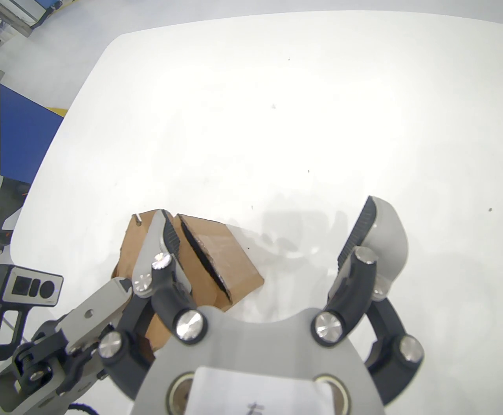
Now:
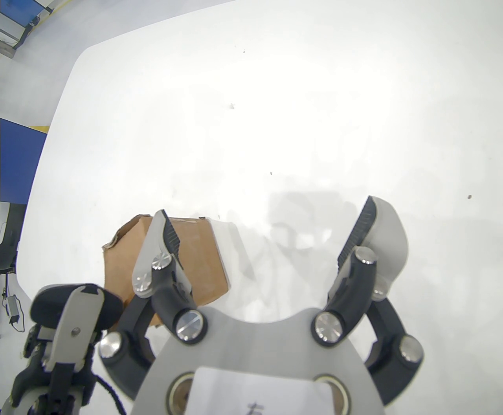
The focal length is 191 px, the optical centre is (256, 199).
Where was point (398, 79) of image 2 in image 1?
[433, 101]
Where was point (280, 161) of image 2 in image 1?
[319, 161]
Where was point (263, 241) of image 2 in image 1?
[298, 233]
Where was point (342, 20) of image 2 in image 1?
[384, 44]
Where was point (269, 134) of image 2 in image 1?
[310, 135]
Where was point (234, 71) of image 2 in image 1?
[278, 75]
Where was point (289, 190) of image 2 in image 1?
[326, 188]
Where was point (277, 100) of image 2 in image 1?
[320, 105]
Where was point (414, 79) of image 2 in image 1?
[447, 103]
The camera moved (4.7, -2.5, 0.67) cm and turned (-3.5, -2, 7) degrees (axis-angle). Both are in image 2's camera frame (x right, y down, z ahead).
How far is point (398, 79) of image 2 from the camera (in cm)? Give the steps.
In image 1: (433, 101)
Lens distortion: too large to triangulate
Depth ~ 17.5 cm
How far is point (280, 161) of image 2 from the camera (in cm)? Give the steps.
In image 1: (319, 161)
Lens distortion: small
Without the rotation = (319, 161) rotated by (3.5, 2, -7) degrees = (322, 140)
Shift in x = 322 - 280 = 42 px
Pixels from centre = 322 - 256 = 66 px
Depth = (focal length * move right - pixels from centre * move ahead) / shift = (191 * 4.7 - 66 * 0.67) / 42 = (897.7 - 44.22) / 42 = 853.48 / 42 = 20.3 cm
